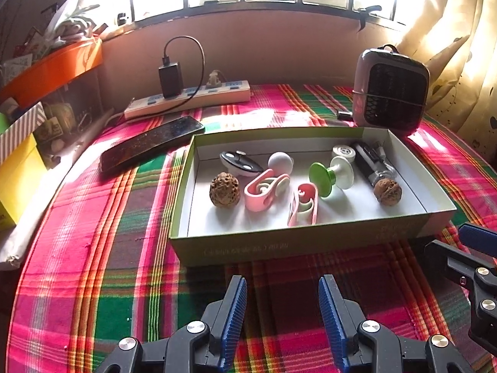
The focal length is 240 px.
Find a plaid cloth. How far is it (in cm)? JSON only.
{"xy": [121, 252], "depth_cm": 17.4}
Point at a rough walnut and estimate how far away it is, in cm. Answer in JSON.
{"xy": [225, 189], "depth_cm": 19.0}
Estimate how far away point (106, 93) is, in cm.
42.2
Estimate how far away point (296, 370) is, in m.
0.12
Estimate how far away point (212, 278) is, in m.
0.17
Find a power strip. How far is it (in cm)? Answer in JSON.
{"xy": [221, 94], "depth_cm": 37.9}
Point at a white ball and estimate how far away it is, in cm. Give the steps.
Location: (280, 161)
Edges: (267, 164), (293, 164)
Span in the image = 293 − 267 = 26 px
Actual span ≈ 2.6 cm
Depth = focal length × actual span ÷ span in the image = 240 × 2.6 ÷ 26 = 24.0 cm
